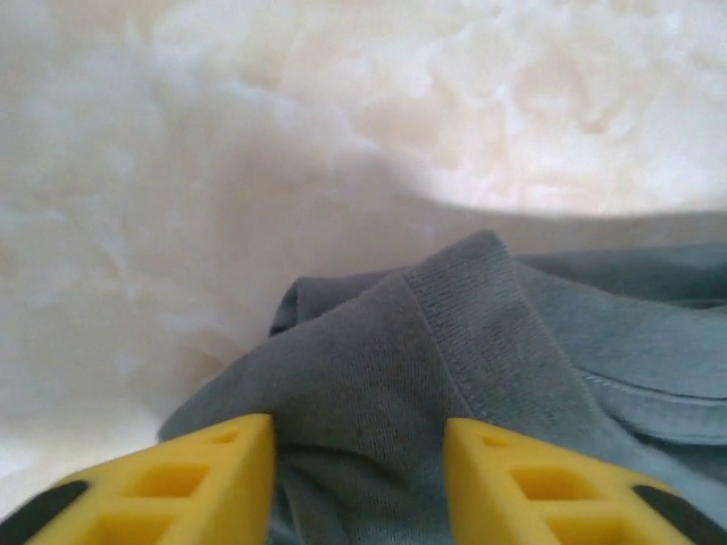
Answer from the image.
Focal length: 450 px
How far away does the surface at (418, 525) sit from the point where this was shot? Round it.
Its depth is about 10 centimetres.
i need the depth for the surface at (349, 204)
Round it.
The camera is 13 centimetres from the surface at (349, 204).
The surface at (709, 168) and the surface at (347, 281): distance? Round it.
Around 14 centimetres, point to point.
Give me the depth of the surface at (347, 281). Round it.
12 centimetres.
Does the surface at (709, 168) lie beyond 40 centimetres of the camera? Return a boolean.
False
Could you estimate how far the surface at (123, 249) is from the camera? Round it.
About 11 centimetres from the camera.
